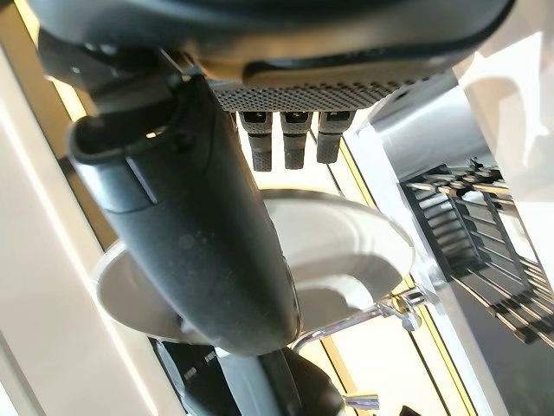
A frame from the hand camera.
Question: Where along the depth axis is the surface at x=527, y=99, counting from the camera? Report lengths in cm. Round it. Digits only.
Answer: 11

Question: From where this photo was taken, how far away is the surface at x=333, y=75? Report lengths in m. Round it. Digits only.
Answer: 0.05

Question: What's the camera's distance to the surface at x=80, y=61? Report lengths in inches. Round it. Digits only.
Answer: 2

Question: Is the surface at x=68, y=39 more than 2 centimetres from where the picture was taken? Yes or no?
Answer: yes

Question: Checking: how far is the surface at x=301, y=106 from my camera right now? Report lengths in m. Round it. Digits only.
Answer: 0.09

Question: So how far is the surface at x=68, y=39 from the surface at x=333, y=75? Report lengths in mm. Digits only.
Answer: 47

